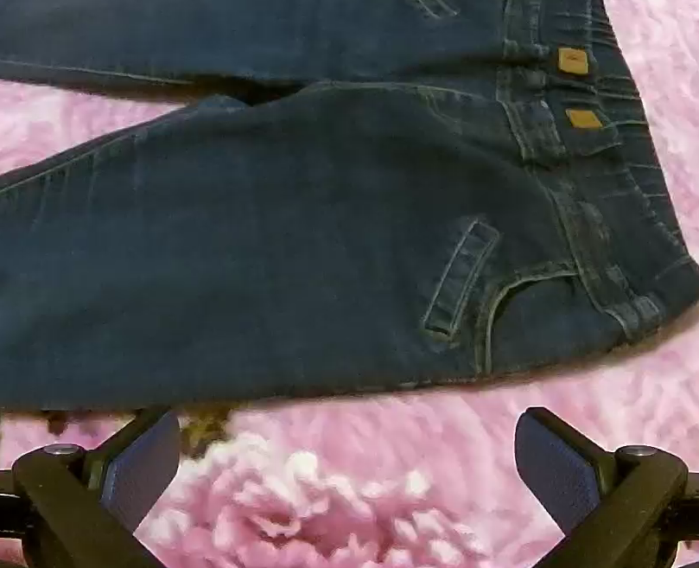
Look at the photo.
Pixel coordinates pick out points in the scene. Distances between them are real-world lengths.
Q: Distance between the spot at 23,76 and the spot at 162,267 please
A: That's roughly 0.254 m.
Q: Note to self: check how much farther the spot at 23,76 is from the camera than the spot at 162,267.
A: By about 0.082 m.
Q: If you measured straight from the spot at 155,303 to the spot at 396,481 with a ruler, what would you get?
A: About 0.194 m, straight-line.
